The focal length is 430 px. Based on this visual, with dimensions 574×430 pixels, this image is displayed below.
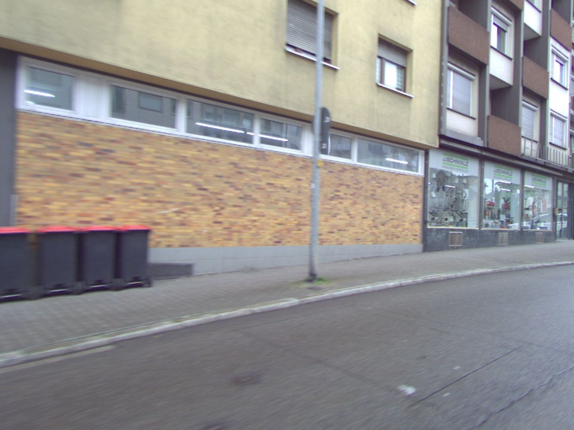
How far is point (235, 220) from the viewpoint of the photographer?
9437 millimetres

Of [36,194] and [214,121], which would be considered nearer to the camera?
[36,194]

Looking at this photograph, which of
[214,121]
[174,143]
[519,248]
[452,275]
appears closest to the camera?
[174,143]

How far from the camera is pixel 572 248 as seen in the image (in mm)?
16756

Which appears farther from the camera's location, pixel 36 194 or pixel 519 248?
pixel 519 248

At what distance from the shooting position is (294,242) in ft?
34.4

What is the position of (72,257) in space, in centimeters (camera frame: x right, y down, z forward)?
(-363, 69, 735)

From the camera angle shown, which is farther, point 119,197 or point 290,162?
point 290,162

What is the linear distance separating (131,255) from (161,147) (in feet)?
7.05

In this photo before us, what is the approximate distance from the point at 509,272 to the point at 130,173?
894 cm

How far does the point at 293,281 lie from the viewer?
26.5 feet

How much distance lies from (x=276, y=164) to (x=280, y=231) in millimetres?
1549

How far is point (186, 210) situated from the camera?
8.69 metres

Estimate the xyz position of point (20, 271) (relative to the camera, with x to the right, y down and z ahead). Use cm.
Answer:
(-390, 79, 636)

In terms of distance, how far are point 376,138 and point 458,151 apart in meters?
4.64

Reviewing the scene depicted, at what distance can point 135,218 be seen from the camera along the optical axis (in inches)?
317

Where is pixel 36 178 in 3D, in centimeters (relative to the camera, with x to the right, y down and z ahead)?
(-407, -57, 703)

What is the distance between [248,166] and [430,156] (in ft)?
23.8

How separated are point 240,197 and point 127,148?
258cm

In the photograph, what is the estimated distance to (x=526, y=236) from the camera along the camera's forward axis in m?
19.1

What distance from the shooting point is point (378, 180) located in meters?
12.5

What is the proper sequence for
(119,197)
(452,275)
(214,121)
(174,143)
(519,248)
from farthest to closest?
1. (519,248)
2. (214,121)
3. (452,275)
4. (174,143)
5. (119,197)

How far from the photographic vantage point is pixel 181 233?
339 inches
